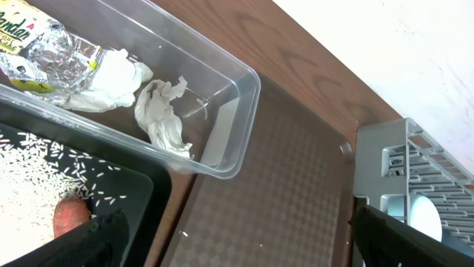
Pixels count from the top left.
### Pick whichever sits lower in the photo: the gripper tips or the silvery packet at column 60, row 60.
the gripper tips

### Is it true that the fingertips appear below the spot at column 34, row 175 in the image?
yes

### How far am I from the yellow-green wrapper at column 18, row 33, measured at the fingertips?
around 28.6 centimeters

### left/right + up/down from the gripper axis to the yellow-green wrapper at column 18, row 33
21.4 centimeters left / 5.8 centimeters up

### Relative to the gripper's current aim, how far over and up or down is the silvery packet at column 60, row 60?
17.3 centimeters left / 3.5 centimeters up

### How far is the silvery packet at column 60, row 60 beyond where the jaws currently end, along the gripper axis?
around 16.7 centimeters

